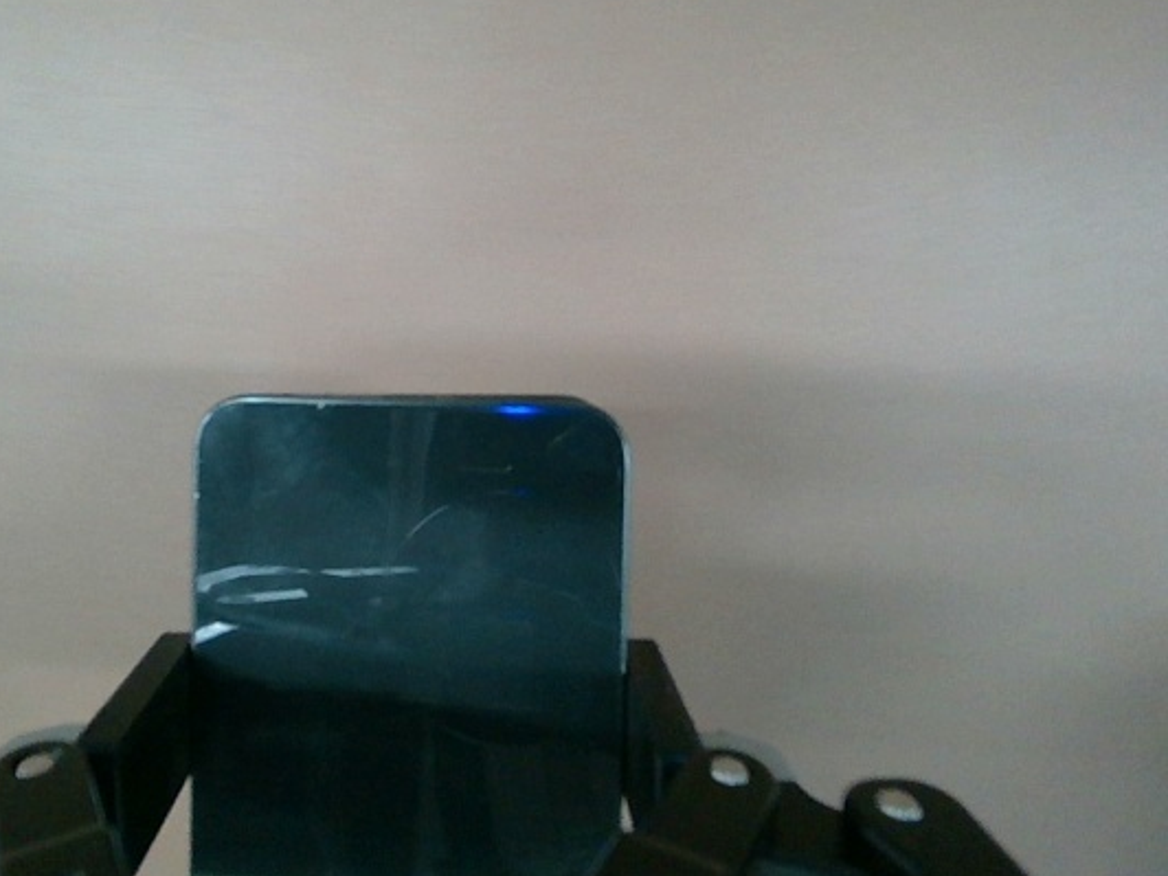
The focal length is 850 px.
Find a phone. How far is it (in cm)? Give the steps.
Location: (409, 576)
Opposite edges: (193, 639), (624, 642)
Apparent size = sqrt((624 - 193)^2 + (642 - 639)^2) = 431 px
Real size ≈ 7.5 cm
Distance from the camera = focal length * real size / apparent size = 850 * 7.5 / 431 = 14.8 cm
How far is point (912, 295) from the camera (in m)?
0.233
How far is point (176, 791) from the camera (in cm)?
13.7
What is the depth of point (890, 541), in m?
0.240
